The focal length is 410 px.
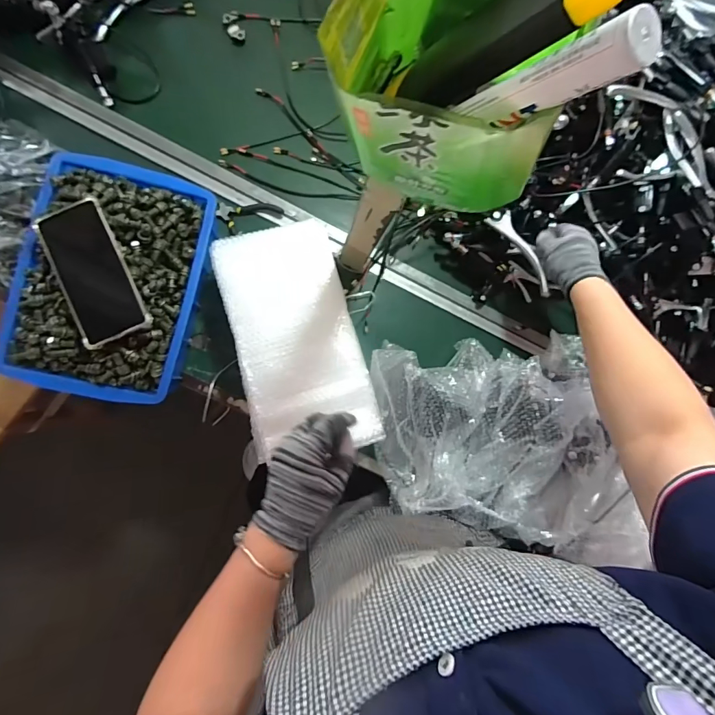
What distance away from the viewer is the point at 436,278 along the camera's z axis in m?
0.69

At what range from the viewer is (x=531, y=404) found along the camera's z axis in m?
0.54

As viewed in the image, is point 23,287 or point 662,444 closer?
point 662,444

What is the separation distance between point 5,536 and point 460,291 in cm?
173.8

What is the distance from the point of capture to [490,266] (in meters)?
0.67

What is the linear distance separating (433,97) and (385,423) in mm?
455

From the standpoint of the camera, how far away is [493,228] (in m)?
0.60

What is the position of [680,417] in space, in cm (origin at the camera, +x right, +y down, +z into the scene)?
(30.9, 5.7, 38.9)

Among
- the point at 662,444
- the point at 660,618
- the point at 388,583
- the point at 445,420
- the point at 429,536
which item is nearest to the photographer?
the point at 660,618

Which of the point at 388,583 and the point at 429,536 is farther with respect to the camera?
the point at 429,536

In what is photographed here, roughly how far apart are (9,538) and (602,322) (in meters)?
1.91

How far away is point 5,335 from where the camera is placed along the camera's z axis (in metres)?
0.51

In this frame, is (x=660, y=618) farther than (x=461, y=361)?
No

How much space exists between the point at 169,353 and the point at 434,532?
412 mm

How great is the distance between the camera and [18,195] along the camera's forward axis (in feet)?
1.81

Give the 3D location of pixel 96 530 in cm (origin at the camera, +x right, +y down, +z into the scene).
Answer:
(-98.8, 65.5, 153.6)

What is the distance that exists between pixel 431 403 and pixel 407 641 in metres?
0.35

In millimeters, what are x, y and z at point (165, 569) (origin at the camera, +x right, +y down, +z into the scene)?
(-799, 882, 1692)

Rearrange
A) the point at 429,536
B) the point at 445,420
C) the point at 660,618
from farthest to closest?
the point at 445,420, the point at 429,536, the point at 660,618

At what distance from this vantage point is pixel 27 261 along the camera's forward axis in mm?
514

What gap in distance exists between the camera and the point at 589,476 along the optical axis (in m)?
0.56

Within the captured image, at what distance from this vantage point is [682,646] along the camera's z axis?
206 millimetres

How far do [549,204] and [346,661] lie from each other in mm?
681
